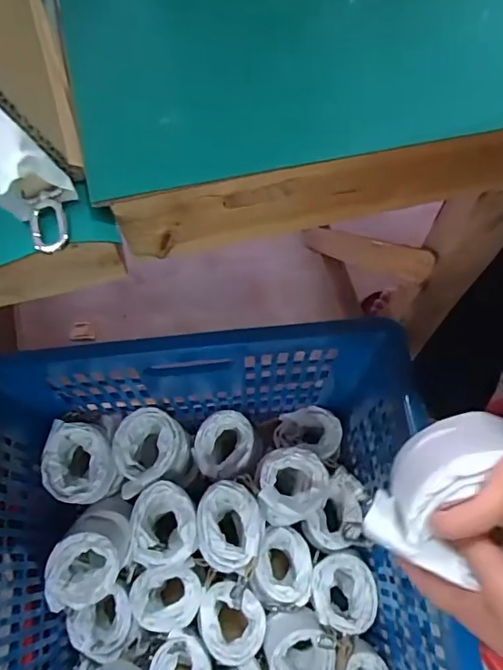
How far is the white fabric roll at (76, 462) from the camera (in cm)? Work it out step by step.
Edge pixels: (81, 422), (81, 505)
Actual span ~ 11.5 cm
Span in the image = 505 - 422 = 83 px
Focal length ~ 510 px
Distance from the camera = focal length * actual span / span in the image = 510 * 11.5 / 83 = 70.7 cm
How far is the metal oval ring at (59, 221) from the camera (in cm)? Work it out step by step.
Edge pixels: (44, 199), (52, 253)
Actual span ~ 2.7 cm
Span in the image = sqrt((52 - 44)**2 + (253 - 199)**2) = 55 px
Distance from the camera = focal length * actual span / span in the image = 510 * 2.7 / 55 = 25.0 cm
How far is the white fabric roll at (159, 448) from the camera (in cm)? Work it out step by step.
Edge pixels: (142, 407), (157, 481)
Actual span ~ 10.9 cm
Span in the image = sqrt((157 - 142)**2 + (481 - 407)**2) = 76 px
Distance from the camera = focal length * actual span / span in the image = 510 * 10.9 / 76 = 73.1 cm
